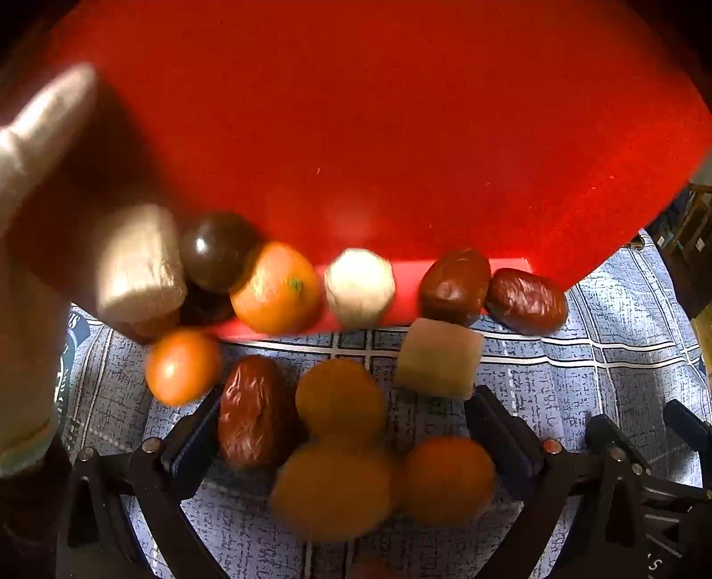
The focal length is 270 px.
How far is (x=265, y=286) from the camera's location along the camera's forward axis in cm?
9.4

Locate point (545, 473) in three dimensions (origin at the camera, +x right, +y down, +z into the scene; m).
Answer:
(0.054, 0.046, 0.051)

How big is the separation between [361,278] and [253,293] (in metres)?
0.041

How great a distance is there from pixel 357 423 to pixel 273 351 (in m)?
0.060

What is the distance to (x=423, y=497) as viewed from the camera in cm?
6.6

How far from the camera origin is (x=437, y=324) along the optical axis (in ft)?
0.337

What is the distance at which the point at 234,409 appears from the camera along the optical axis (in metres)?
0.082

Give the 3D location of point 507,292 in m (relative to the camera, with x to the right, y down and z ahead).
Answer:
(0.074, -0.007, 0.114)

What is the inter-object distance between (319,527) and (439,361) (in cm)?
7.3

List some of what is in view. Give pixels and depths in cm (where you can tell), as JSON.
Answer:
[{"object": "dark round fruit", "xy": [214, 250], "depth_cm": 8.2}, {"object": "tilted red tray", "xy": [356, 112]}, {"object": "date", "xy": [249, 414], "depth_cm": 8.1}]

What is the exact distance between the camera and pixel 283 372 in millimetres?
118

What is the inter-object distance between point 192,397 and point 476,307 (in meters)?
0.126

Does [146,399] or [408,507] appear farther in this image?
[146,399]

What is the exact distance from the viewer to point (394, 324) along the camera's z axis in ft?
0.427

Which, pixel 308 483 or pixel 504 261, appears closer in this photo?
pixel 308 483

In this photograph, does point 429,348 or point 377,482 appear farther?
point 429,348

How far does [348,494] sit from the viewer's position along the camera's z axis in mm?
68

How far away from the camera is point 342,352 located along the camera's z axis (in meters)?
0.124
